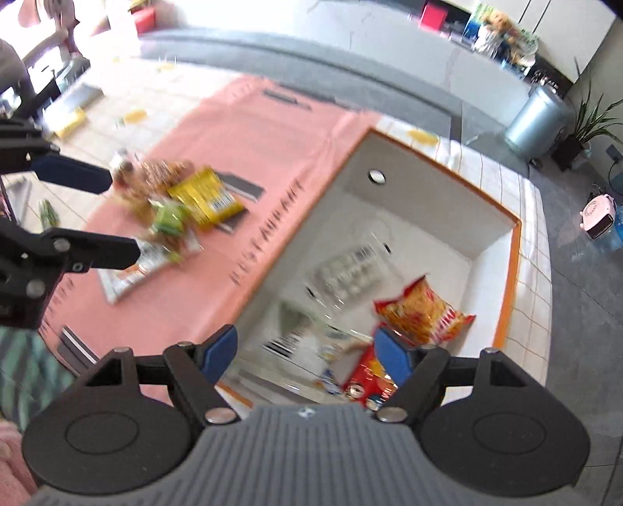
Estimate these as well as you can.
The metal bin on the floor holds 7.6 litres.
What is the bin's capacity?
7.6 litres
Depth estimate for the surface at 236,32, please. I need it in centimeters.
135.6 centimeters
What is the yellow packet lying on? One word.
Mat
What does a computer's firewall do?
Filters network traffic
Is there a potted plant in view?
Yes, there is a potted plant in view.
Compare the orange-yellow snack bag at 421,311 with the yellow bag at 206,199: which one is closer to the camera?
the orange-yellow snack bag
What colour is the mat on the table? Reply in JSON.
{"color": "pink"}
